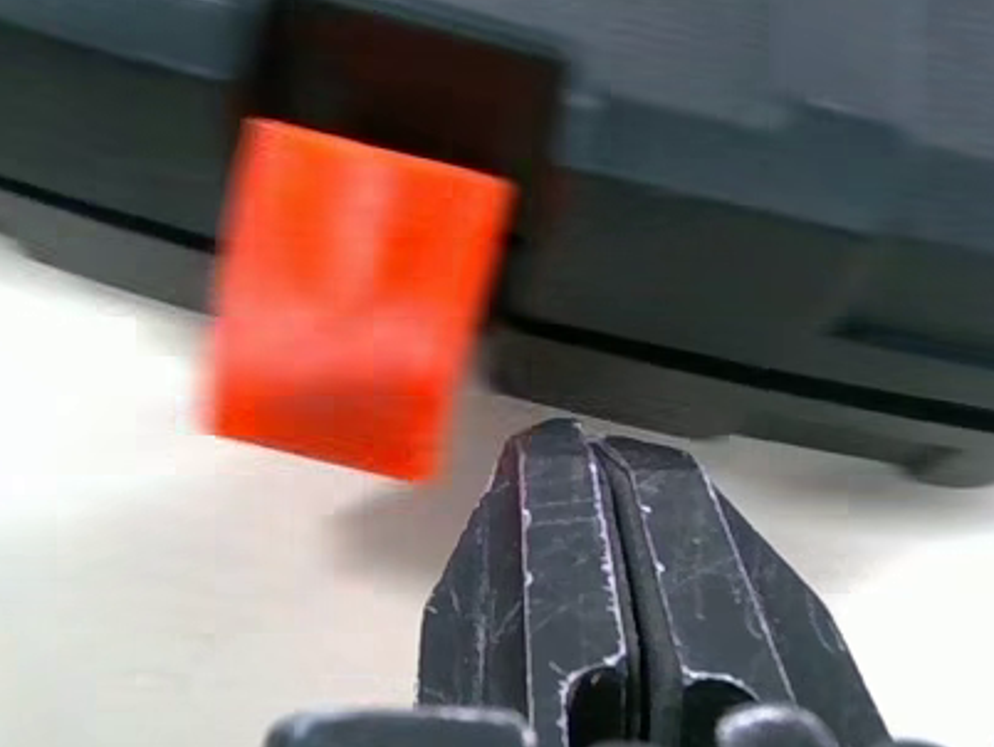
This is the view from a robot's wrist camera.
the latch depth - 10 cm
